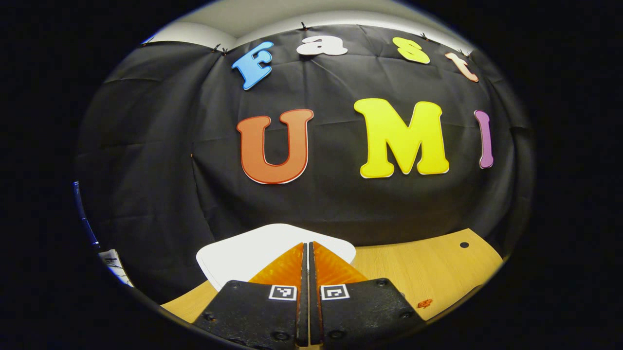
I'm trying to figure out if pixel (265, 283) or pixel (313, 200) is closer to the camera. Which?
Pixel (265, 283)
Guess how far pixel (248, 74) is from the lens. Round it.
54 cm
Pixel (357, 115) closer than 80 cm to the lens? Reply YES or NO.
YES
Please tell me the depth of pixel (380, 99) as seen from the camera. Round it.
44 cm
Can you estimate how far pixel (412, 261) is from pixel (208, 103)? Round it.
116 cm
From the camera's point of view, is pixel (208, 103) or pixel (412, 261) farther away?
Pixel (208, 103)
